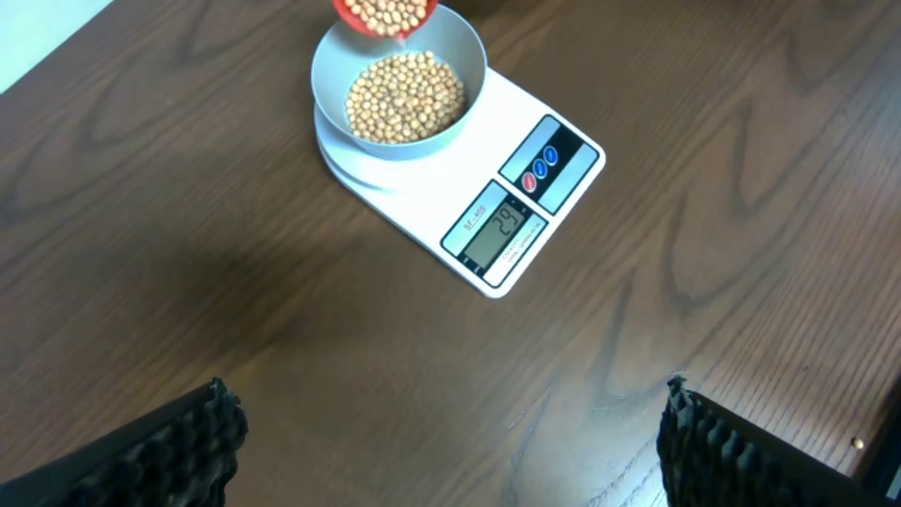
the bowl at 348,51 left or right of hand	left
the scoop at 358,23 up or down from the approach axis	up
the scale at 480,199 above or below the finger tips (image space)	above
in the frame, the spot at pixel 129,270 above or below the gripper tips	above
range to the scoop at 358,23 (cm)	29
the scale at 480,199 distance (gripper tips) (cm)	26
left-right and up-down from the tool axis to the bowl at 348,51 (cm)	8 to the left, 6 up
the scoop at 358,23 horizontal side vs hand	left
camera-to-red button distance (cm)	35
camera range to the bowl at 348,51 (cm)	34
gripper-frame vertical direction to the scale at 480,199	down
